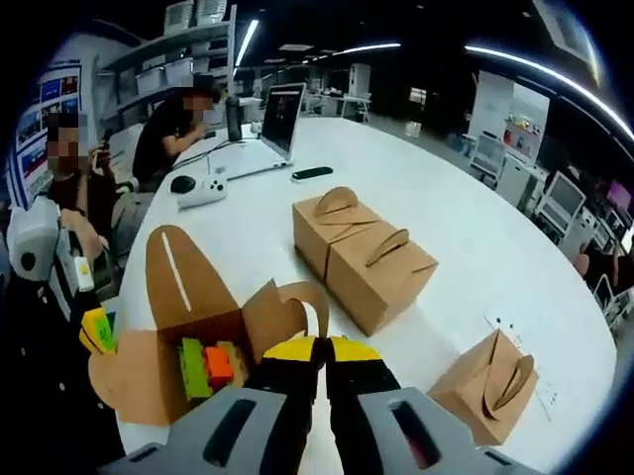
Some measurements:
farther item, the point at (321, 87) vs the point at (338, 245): point at (321, 87)
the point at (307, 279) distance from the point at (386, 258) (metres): 0.127
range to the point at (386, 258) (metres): 0.220
